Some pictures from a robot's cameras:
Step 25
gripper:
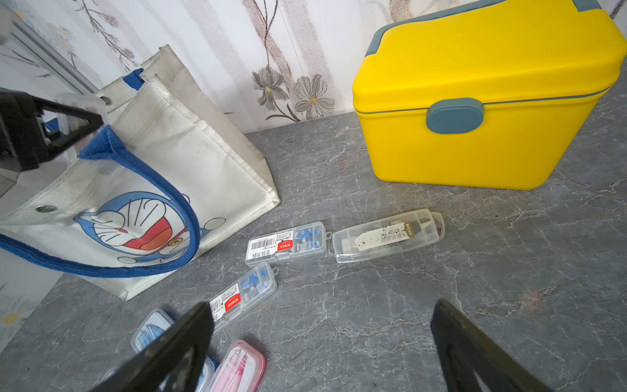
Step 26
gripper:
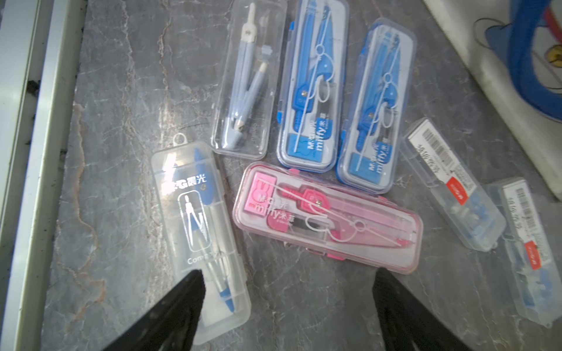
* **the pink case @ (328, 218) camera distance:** 15.9 centimetres
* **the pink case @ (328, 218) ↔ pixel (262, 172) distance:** 6.4 centimetres
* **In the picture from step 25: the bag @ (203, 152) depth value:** 29.4 centimetres
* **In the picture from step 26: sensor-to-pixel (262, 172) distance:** 15.5 centimetres
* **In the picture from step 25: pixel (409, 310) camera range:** 23.7 centimetres
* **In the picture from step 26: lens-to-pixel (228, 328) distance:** 13.3 centimetres
